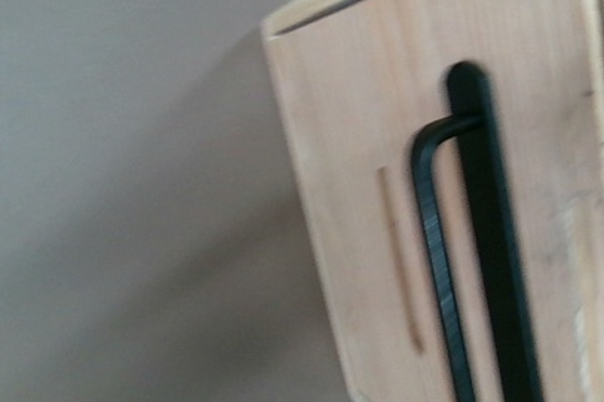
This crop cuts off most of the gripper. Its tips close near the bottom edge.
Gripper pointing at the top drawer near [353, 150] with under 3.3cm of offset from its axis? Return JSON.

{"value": false}

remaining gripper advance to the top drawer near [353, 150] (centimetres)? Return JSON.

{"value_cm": 20.2}

